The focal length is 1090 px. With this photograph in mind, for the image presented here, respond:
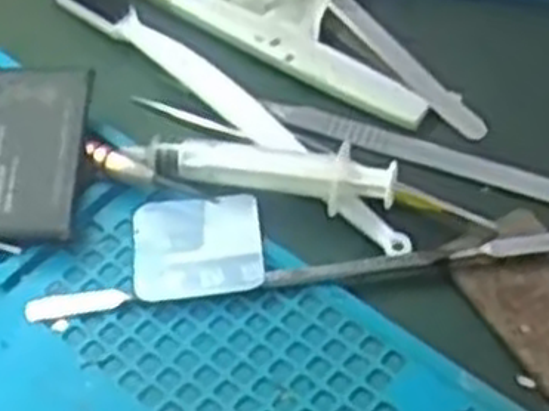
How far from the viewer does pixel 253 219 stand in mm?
359

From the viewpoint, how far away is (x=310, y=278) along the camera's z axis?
0.34 meters

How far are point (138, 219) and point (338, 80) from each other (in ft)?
0.29

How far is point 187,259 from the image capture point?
34.9 centimetres

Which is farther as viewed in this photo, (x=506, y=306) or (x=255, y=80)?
(x=255, y=80)

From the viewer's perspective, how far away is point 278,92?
395 mm

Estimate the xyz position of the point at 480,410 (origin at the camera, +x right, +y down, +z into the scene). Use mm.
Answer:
(60, 60, 321)

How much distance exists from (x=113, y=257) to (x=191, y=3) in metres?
0.11

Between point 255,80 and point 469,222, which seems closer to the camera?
point 469,222

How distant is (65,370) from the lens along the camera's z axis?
1.069 ft

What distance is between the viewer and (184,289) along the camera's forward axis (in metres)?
0.34

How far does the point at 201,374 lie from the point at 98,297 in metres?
0.04

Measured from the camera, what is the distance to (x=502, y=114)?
1.576 ft

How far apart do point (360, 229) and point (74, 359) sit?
0.333ft

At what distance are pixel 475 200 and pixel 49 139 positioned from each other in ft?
0.47

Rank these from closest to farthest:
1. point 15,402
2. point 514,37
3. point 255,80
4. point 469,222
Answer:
point 15,402, point 469,222, point 255,80, point 514,37

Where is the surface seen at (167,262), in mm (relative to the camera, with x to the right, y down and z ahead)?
(-34, 18, 348)

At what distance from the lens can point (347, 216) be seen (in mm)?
359

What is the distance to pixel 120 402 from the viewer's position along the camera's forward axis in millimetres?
320

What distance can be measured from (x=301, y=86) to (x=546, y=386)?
13.8 cm

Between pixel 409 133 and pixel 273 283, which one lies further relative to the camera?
pixel 409 133

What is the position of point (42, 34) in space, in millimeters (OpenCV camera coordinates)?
(-88, -65, 413)

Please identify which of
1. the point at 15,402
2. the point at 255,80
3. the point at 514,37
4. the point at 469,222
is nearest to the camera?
the point at 15,402
